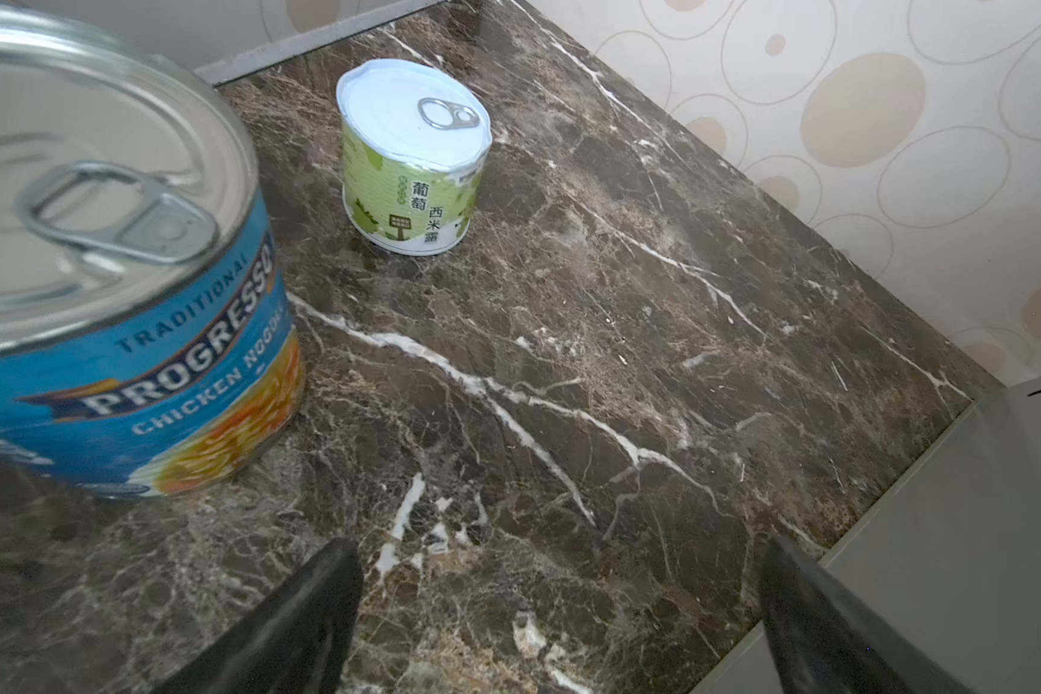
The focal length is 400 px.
(1) Distance between the green can seen at (413, 156) and the blue soup can seen at (130, 274) please
Answer in a sentence.
Solution: The vector from the green can seen at (413, 156) to the blue soup can seen at (130, 274) has a length of 12.9 cm.
(2) How broad is the green can seen at (413, 156)? Tell me briefly.
Solution: The green can seen at (413, 156) is roughly 7.2 cm across.
(3) How do the blue soup can seen at (130, 274) and the green can seen at (413, 156) compare, which is closer to the camera? Answer in a sentence.
Solution: In the comparison between the blue soup can seen at (130, 274) and the green can seen at (413, 156), the closer to the camera is the blue soup can.
